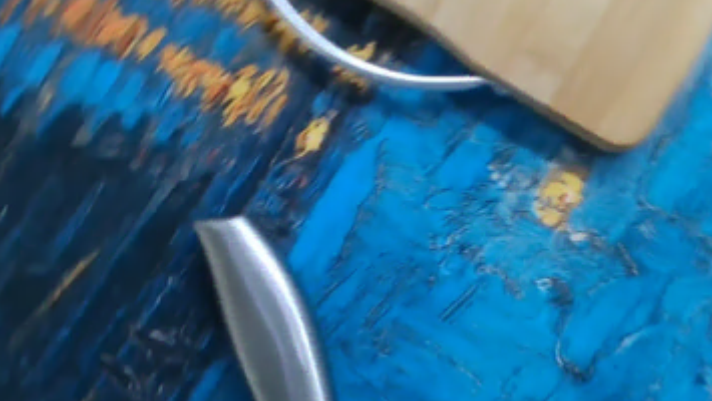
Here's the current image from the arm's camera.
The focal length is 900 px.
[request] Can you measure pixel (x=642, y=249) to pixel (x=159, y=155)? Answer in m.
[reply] 0.192 metres
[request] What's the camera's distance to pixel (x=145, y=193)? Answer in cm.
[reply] 36.0 centimetres
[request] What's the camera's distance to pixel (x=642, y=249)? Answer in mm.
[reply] 343 millimetres
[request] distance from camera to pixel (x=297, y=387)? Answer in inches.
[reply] 13.1 inches
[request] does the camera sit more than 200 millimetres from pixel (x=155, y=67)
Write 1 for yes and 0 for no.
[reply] 1
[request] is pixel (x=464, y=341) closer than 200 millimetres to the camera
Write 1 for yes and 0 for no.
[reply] 0
